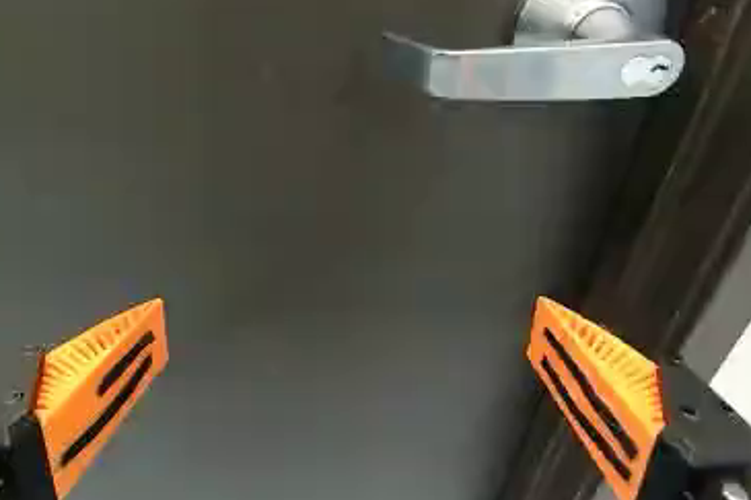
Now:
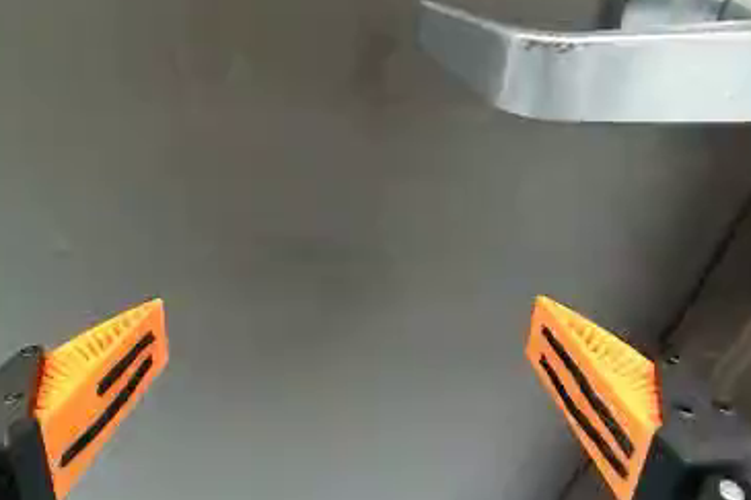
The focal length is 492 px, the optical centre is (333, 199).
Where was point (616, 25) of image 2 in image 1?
[510, 42]
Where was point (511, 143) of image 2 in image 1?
[447, 125]
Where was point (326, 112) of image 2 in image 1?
[319, 99]
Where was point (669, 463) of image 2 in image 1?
on the gripper
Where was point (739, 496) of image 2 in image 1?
on the gripper
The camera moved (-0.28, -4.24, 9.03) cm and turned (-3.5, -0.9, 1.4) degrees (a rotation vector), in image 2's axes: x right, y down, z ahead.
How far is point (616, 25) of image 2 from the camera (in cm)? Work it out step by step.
Same point in image 1: (510, 42)
Lens distortion: small
Without the rotation = (510, 42) rotated by (3.5, 0.9, -1.4) degrees = (518, 3)
Disparity in x = 518 - 616 = -98 px
Pixels from centre = 518 - 333 = 185 px
Depth = (focal length * move right - pixels from centre * move ahead) / disparity = (492 * (-0.28) - 185 * 9.03) / (-98) = (-137.76 - 1670.55) / (-98) = -1808.31 / (-98) = 18.5 cm
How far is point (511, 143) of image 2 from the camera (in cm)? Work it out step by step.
Same point in image 1: (447, 125)
Lens distortion: small
Without the rotation = (447, 125) rotated by (3.5, 0.9, -1.4) degrees = (454, 91)
Disparity in x = 454 - 511 = -57 px
Pixels from centre = 454 - 333 = 121 px
Depth = (focal length * move right - pixels from centre * move ahead) / disparity = (492 * (-0.28) - 121 * 9.03) / (-57) = (-137.76 - 1092.63) / (-57) = -1230.39 / (-57) = 21.6 cm
